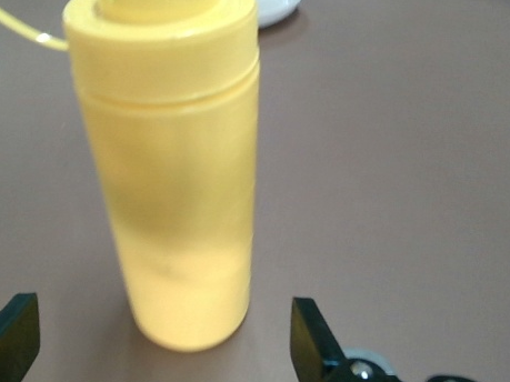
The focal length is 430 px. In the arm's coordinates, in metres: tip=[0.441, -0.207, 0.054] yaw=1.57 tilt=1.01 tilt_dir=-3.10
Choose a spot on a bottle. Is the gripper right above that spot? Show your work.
Bottle: at (163, 48)
Where the gripper would land: (181, 376)
Offset right in the image ≈ 0.008 m, ignoring height (the point only appears left of the landing spot because of the viewpoint)
Offset up in the image ≈ 0.014 m
Image right, in the arm's axes = (cos(yaw), sin(yaw)) = (cos(1.57), sin(1.57)) = (0.001, 1.000)
Image up, in the arm's axes = (-sin(yaw), cos(yaw)) = (-1.000, 0.001)
Move = offset right · image right + offset up · image up = 0.008 · (0.001, 1.000) + 0.014 · (-1.000, 0.001) = (-0.014, 0.008) m
Goal = tip + move = (0.441, -0.207) + (-0.014, 0.008) = (0.427, -0.199) m
Length of the move = √((-0.014)² + 0.008²) = 0.016 m
Lined up (within 0.02 m)? 0.016 < 0.02, so yes
